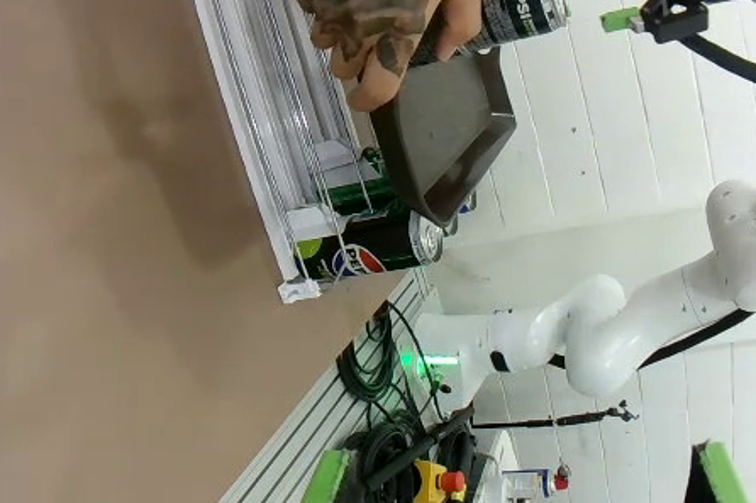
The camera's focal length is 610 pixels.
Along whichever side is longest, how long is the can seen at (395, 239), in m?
0.136 m.
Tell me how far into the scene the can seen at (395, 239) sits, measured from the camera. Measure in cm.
52.8 cm.
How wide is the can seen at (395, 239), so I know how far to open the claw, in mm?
48 mm.
